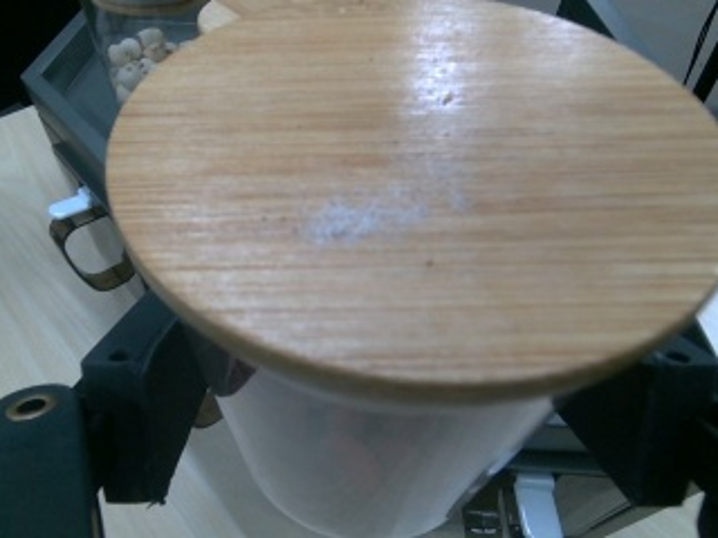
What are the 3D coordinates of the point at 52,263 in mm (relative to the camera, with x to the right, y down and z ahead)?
(-227, -4, 346)

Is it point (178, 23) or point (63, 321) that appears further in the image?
point (63, 321)

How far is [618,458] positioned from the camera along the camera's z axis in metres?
0.076

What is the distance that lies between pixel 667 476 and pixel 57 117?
26.3 cm

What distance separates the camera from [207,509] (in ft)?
0.823

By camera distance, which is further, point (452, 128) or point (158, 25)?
point (158, 25)

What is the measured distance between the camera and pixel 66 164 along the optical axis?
0.240 m

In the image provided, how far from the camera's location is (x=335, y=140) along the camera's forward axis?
0.057 m

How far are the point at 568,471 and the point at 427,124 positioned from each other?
0.142 meters

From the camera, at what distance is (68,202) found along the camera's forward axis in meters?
0.234

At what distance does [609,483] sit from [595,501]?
2.2cm

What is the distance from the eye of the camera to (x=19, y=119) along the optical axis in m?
0.451

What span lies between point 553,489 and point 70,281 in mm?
328

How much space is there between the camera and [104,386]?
2.57 inches

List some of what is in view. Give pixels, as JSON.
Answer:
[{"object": "clear round jar", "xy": [380, 447]}]

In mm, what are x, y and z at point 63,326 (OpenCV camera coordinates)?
(-198, 38, 314)

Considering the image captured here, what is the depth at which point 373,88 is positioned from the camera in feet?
0.205

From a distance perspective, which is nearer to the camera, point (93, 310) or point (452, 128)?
point (452, 128)
